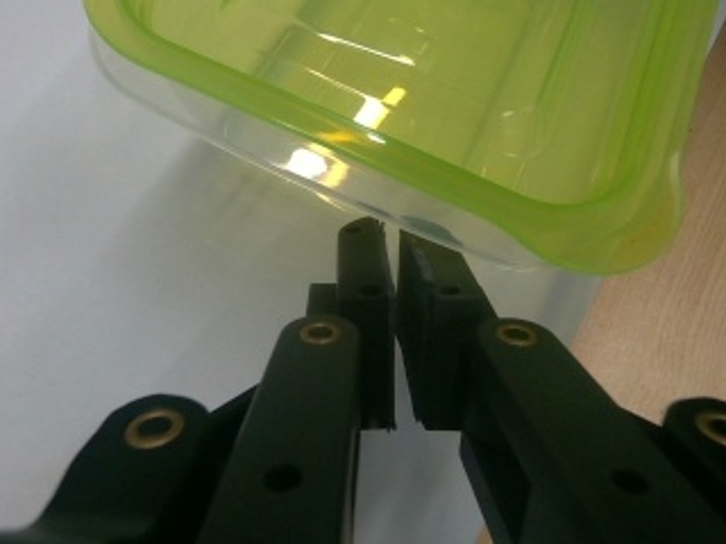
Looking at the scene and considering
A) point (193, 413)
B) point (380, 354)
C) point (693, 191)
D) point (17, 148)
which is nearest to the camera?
point (193, 413)

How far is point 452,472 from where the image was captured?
0.114 meters

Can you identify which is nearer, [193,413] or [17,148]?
[193,413]

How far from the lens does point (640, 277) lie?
0.512 feet

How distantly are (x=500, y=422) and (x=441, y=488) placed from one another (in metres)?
0.055

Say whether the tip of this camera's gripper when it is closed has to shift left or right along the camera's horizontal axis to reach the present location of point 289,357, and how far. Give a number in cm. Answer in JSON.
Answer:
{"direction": "left", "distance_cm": 1.9}

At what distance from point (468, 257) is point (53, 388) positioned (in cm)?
10.3

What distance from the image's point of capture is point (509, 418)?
64 mm

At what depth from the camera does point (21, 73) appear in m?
0.138

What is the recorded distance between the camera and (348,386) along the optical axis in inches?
2.53

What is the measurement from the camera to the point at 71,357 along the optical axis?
0.365 feet

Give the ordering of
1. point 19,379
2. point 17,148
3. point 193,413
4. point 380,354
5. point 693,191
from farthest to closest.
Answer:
point 693,191, point 17,148, point 19,379, point 380,354, point 193,413

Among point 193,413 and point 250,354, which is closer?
point 193,413

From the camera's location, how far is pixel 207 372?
4.47 inches

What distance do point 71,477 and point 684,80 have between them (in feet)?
0.647

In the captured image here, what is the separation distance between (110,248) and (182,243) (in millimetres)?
18

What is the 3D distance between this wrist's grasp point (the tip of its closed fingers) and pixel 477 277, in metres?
0.024

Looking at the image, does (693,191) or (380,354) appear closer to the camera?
(380,354)

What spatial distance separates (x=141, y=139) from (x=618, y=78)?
15.4 cm

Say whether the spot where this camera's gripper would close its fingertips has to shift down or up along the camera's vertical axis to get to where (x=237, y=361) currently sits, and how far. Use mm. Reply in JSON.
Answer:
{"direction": "down", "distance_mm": 19}

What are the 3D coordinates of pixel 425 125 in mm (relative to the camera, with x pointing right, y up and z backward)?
(19, 44, -148)

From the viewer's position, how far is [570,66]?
0.547ft

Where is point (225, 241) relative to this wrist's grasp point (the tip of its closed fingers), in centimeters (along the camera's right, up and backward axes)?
(-4.4, 1.0, -1.6)

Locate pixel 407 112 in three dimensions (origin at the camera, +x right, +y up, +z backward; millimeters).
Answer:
(13, 49, -150)

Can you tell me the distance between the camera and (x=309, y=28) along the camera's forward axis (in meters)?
0.160

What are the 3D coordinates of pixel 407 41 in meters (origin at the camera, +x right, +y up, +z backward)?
(0.015, 0.076, -0.163)
